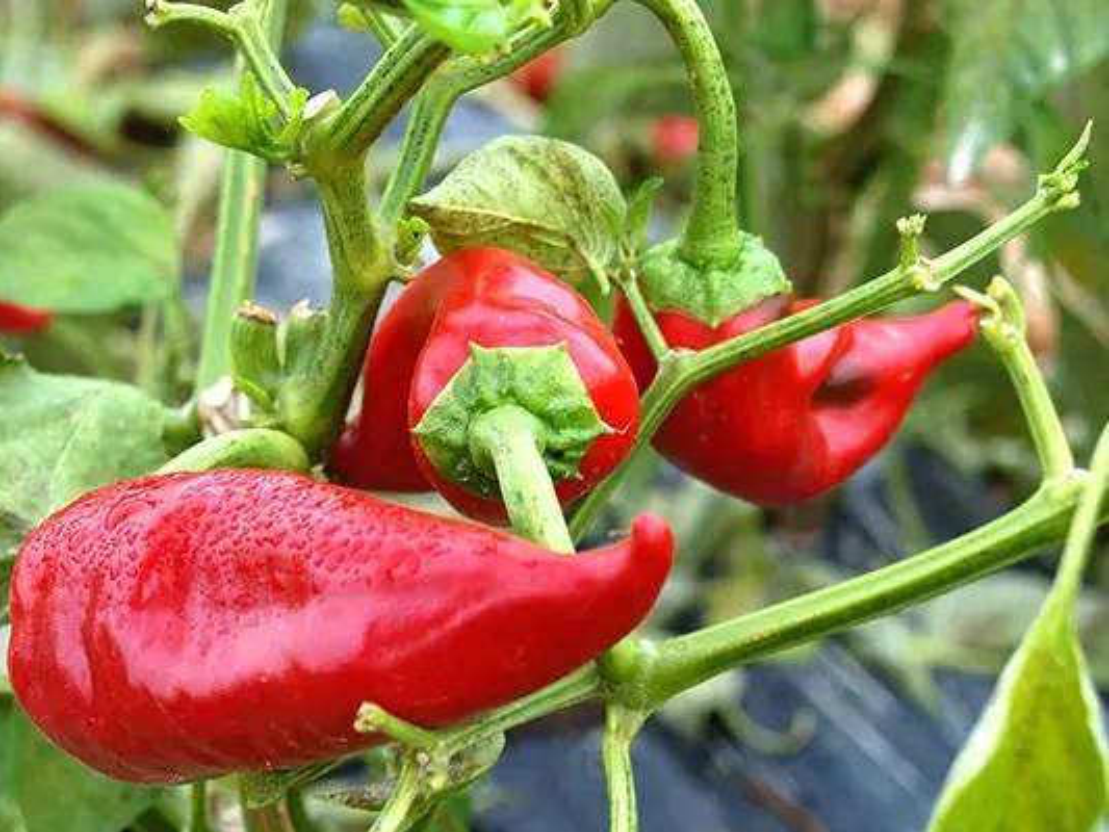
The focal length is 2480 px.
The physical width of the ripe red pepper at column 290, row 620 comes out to 44 mm.
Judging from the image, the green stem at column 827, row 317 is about 103 mm long.
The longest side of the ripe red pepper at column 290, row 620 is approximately 99 mm.
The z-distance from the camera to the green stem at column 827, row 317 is 409 mm.
